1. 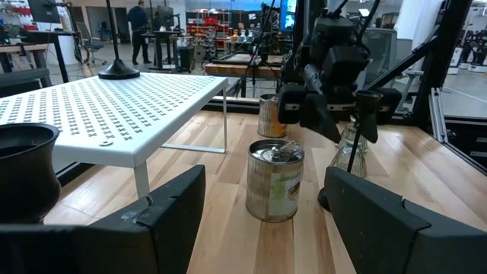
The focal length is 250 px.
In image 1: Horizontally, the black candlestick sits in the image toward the left.
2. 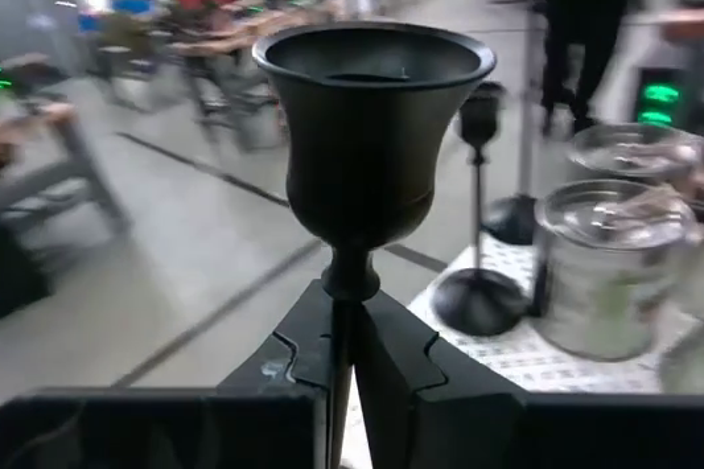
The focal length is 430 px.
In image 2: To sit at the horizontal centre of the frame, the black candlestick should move left.
